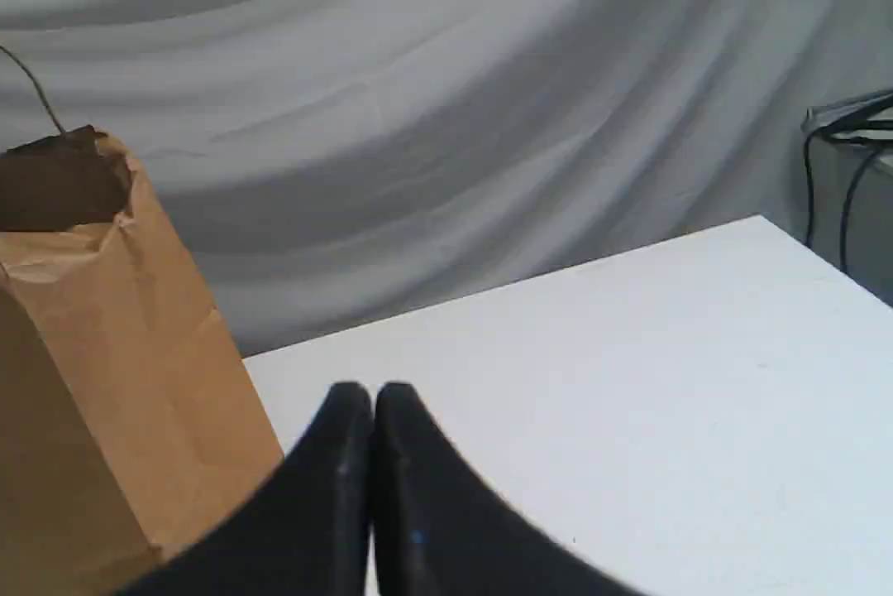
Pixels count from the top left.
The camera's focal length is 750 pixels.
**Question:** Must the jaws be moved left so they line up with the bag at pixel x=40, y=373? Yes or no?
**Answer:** Yes.

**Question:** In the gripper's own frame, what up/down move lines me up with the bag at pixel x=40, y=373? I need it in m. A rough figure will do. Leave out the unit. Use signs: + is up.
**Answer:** -0.09

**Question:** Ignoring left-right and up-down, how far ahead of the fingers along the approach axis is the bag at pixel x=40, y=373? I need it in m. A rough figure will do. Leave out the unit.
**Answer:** 0.20

